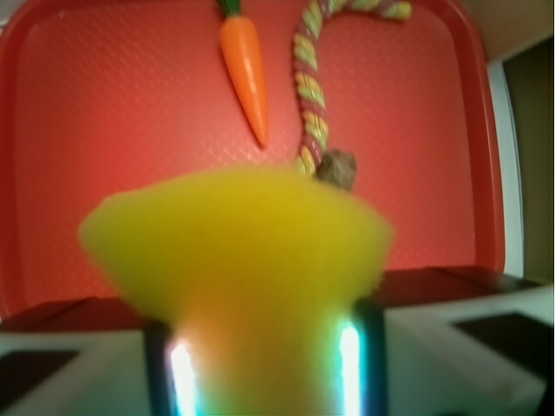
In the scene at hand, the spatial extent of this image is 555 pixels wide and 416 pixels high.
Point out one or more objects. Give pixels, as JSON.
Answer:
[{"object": "green sponge", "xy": [235, 261]}]

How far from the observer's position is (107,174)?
0.214 m

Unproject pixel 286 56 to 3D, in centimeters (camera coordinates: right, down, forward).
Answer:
(1.9, -12.6, 22.8)

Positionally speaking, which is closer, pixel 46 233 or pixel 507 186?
pixel 46 233

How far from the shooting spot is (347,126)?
234 mm

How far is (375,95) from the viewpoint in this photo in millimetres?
236

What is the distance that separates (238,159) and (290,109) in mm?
59

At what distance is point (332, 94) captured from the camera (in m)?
0.232

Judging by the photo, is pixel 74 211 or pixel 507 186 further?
pixel 507 186

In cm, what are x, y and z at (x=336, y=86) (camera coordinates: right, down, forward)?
(6.0, -10.4, 23.2)

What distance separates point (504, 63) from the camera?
25.4 cm

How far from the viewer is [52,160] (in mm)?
210

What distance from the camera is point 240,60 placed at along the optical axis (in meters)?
0.207

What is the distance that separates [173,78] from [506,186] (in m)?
0.313

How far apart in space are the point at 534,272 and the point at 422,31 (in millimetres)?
252

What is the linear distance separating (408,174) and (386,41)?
117 mm

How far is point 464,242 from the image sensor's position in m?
0.245
